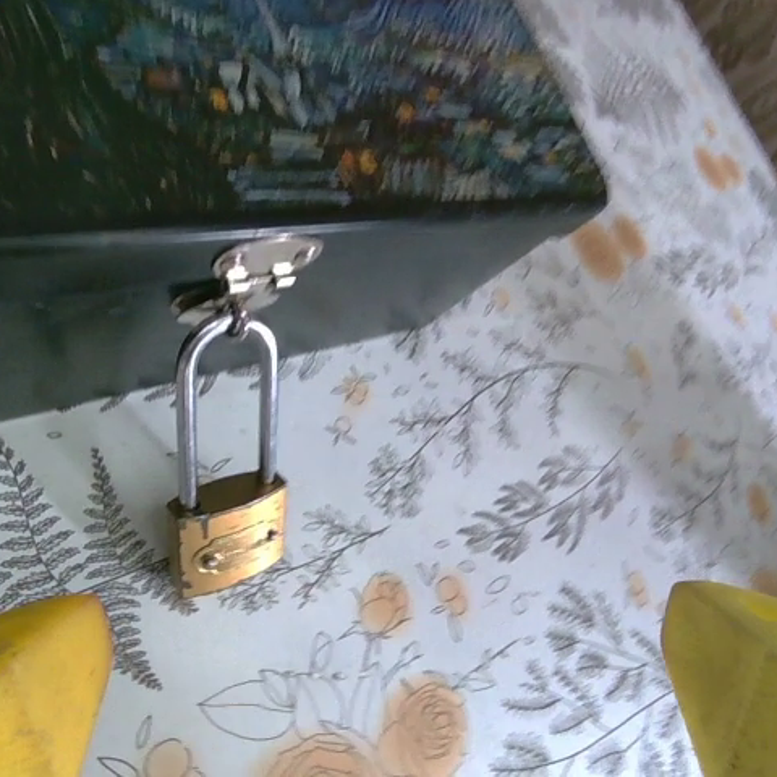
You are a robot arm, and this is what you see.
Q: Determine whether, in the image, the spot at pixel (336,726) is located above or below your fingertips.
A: below
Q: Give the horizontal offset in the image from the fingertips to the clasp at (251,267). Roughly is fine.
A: left: 1 inch
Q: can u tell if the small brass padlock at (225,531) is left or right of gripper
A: left
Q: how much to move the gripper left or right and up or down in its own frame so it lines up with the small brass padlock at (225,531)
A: left: 3.7 cm, then down: 2.5 cm
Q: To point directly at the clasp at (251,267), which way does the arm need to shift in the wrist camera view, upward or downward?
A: up
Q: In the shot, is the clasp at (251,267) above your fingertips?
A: yes
